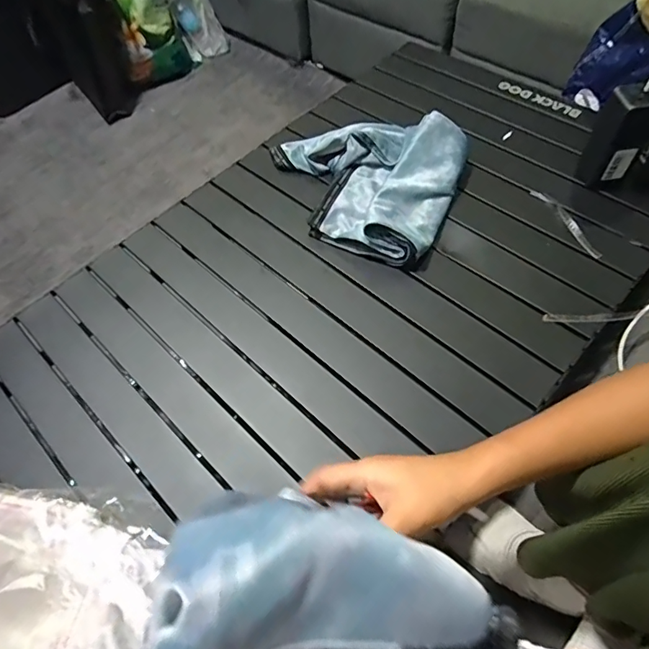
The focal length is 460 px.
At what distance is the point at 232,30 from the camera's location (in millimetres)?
1705

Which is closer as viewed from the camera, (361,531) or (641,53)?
(361,531)

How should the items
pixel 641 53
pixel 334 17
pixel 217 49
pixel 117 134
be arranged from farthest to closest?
pixel 217 49 > pixel 117 134 > pixel 334 17 > pixel 641 53

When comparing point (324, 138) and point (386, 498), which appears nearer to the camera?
point (386, 498)

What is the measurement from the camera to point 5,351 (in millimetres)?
604

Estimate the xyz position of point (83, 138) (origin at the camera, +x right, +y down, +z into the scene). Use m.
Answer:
(-0.863, -0.665, 1.633)

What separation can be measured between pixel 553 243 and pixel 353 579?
63.8cm

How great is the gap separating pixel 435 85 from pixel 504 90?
0.123 metres

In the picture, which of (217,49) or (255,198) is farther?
(217,49)

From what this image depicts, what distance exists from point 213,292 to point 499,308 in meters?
0.382

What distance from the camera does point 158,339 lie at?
0.598 metres

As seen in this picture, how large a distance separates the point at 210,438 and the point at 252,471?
66mm

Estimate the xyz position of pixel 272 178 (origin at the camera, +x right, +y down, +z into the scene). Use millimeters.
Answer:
(-85, -236, 737)

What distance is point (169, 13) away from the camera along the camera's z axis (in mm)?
1611

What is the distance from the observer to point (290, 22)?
1539mm

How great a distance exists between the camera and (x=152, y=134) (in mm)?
1579

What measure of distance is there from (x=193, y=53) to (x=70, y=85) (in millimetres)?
476

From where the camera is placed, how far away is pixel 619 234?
0.624 metres

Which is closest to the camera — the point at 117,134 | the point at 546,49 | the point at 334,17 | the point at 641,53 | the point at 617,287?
the point at 617,287

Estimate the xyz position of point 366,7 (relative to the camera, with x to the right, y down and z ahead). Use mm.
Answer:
(119, -899, 1293)

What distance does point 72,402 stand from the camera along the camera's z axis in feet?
1.834

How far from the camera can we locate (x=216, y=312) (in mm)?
613

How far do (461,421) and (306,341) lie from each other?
0.206m
